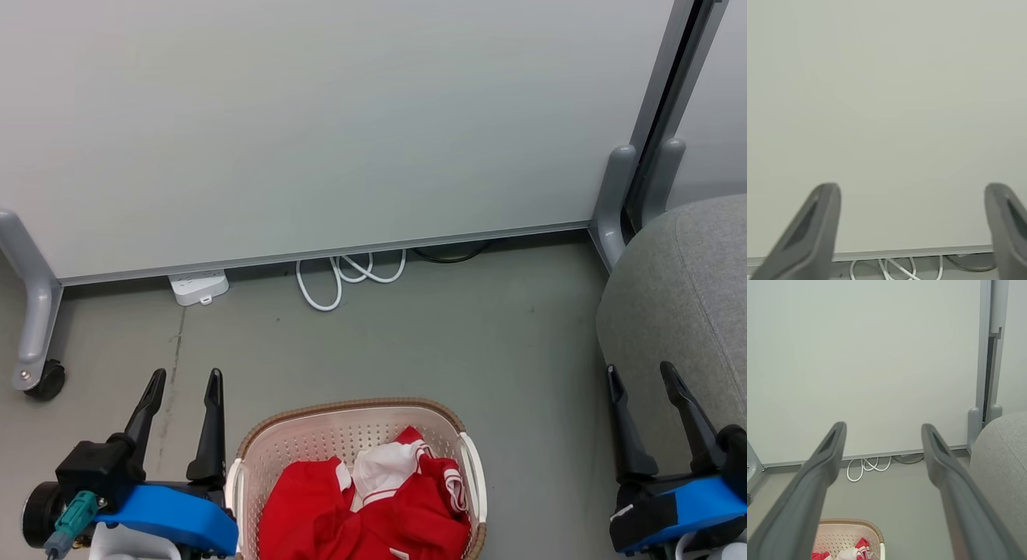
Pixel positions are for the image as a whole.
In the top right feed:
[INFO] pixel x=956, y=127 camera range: 67.2 cm.
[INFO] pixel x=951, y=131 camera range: 67.4 cm.
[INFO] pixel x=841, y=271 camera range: 81.4 cm.
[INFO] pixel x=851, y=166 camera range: 67.6 cm.
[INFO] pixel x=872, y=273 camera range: 81.2 cm.
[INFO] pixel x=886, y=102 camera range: 63.8 cm.
